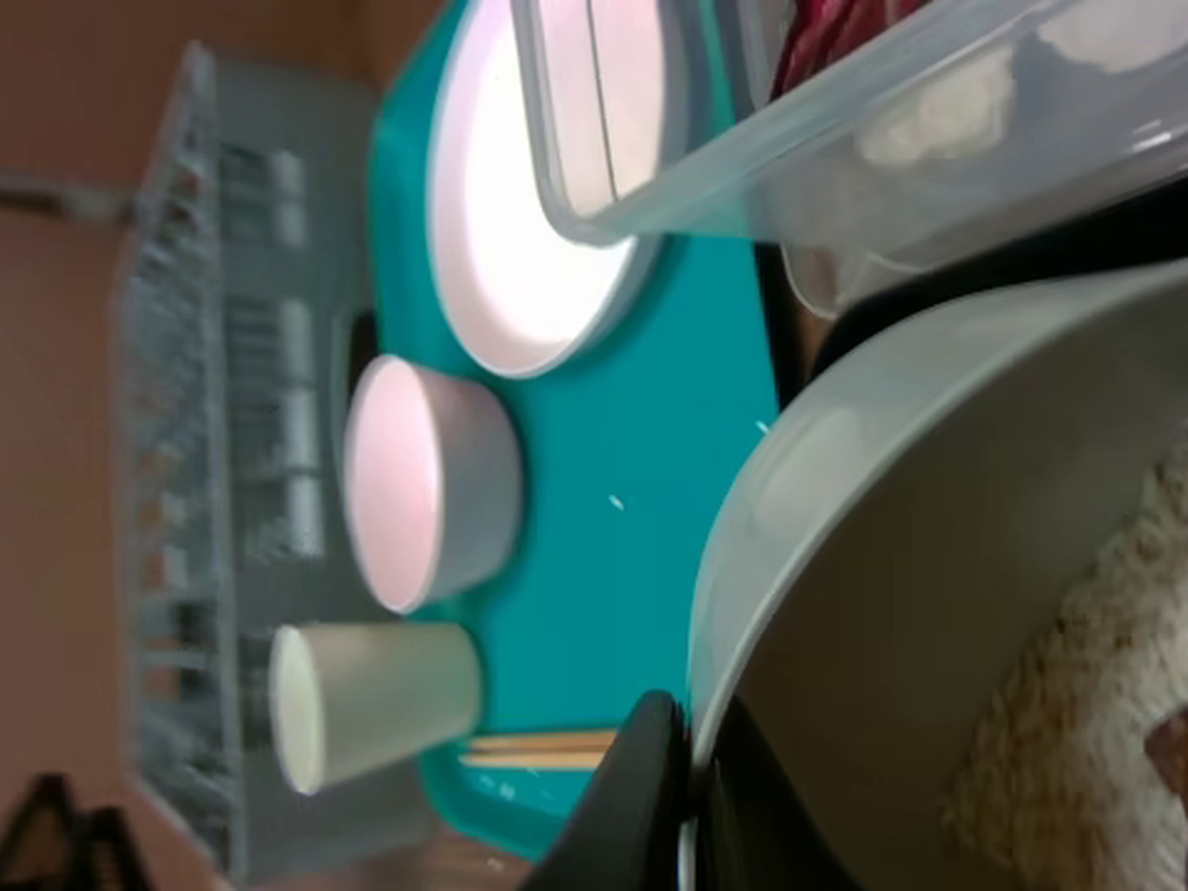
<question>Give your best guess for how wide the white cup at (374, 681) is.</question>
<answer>6 centimeters.</answer>
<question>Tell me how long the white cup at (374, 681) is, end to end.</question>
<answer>10 centimeters.</answer>
